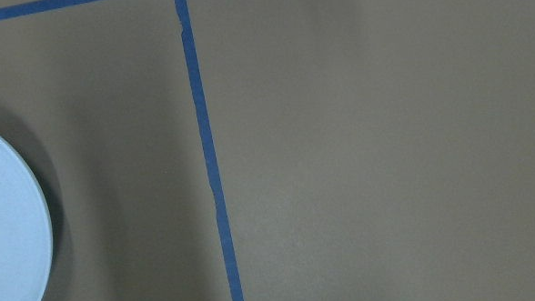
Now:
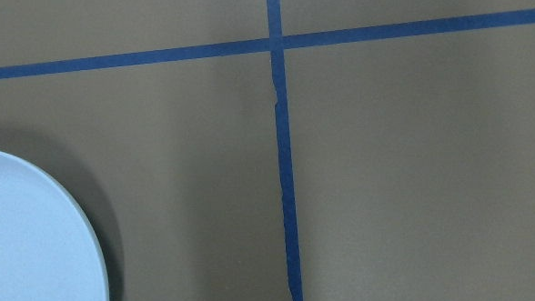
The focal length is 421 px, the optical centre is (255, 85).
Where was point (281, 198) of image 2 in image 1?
[195, 113]
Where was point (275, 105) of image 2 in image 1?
[181, 34]
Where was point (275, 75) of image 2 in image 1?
[178, 7]
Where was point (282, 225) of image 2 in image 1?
[199, 136]
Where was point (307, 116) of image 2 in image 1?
[210, 40]
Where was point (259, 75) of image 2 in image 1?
[164, 8]
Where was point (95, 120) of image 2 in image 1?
[14, 66]
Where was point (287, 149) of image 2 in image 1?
[196, 71]
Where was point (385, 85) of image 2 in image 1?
[272, 6]
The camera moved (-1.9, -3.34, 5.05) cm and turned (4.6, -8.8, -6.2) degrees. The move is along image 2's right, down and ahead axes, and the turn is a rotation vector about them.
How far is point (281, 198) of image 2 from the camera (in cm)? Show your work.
Match in image 1: (195, 113)
Lens distortion: small
Corrected for the turn = (195, 113) rotated by (-4.6, 8.8, 6.2) degrees = (255, 144)
Parallax in y = 144 − 198 = -54 px
Pixels from centre = 144 − 85 = 59 px
Depth = (focal length × move down − pixels from centre × move ahead) / parallax = (421 × (-3.34) − 59 × 5.05) / (-54) = (-1406.14 − 297.95) / (-54) = -1704.09 / (-54) = 31.6 cm
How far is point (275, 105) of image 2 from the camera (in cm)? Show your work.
Match in image 1: (181, 34)
Lens distortion: small
Corrected for the turn = (181, 34) rotated by (-4.6, 8.8, 6.2) degrees = (251, 64)
Parallax in y = 64 − 105 = -41 px
Pixels from centre = 64 − 85 = -21 px
Depth = (focal length × move down − pixels from centre × move ahead) / parallax = (421 × (-3.34) − (-21) × 5.05) / (-41) = (-1406.14 − (-106.05)) / (-41) = -1300.09 / (-41) = 31.7 cm
